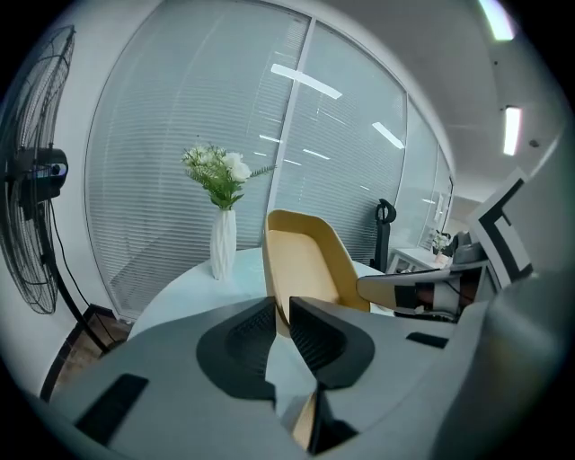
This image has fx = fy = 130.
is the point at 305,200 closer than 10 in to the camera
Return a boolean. False
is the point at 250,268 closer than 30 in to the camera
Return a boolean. True
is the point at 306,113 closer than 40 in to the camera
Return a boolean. True
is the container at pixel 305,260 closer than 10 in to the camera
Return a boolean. True
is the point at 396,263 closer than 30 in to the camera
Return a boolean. False
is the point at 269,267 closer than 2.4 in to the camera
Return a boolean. False
